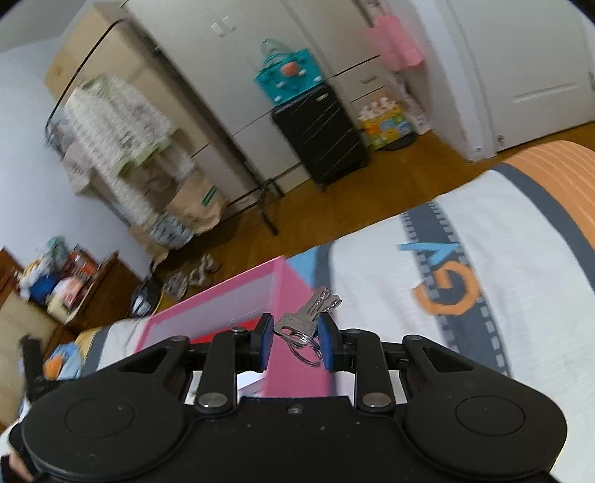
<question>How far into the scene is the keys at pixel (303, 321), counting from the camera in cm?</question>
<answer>12.5 centimetres</answer>
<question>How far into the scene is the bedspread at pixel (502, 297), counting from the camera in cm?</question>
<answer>21.1 centimetres</answer>
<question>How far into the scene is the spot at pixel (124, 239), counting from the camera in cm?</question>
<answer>165.8 centimetres</answer>
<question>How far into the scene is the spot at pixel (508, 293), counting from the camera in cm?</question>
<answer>20.9 centimetres</answer>
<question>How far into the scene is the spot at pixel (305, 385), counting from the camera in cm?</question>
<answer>23.6 centimetres</answer>
